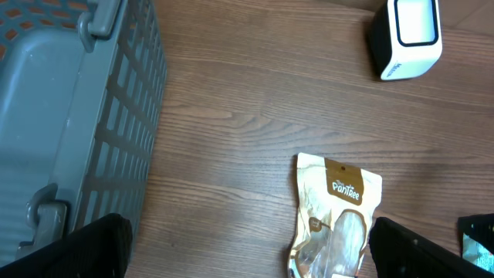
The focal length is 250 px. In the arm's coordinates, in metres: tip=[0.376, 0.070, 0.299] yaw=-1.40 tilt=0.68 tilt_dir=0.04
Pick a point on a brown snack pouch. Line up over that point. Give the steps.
Brown snack pouch: pixel (340, 188)
Going straight down, the gripper lands at: (227, 203)
Gap right in the picture ≈ 0.166 m
Gap up in the picture ≈ 0.022 m
Picture right, in the arm's axes = (cos(yaw), sin(yaw)) = (cos(-1.40), sin(-1.40)) = (0.170, -0.985)
Picture up, in the arm's axes = (-sin(yaw), cos(yaw)) = (0.985, 0.170)
Move = gap right · picture right + gap up · picture up = 0.166 · (0.170, -0.985) + 0.022 · (0.985, 0.170) = (0.050, -0.160) m
New position = tip + move = (0.376, 0.070) + (0.050, -0.160) = (0.426, -0.090) m
Distance to move = √(0.050² + (-0.160)²) = 0.168 m
Lined up to begin with (within 0.02 m)? 0.168 ≥ 0.02, so no
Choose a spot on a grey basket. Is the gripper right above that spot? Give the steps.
Grey basket: pixel (69, 157)
Going straight down, the gripper lands at: (227, 203)
Gap right in the picture ≈ -0.098 m
Gap up in the picture ≈ 0.032 m
Picture right, in the arm's axes = (cos(yaw), sin(yaw)) = (cos(-1.40), sin(-1.40)) = (0.170, -0.985)
Picture up, in the arm's axes = (-sin(yaw), cos(yaw)) = (0.985, 0.170)
Move = gap right · picture right + gap up · picture up = -0.098 · (0.170, -0.985) + 0.032 · (0.985, 0.170) = (0.015, 0.102) m
New position = tip + move = (0.376, 0.070) + (0.015, 0.102) = (0.391, 0.172) m
Distance to move = √(0.015² + 0.102²) = 0.103 m
Lined up (within 0.02 m)? 0.103 ≥ 0.02, so no
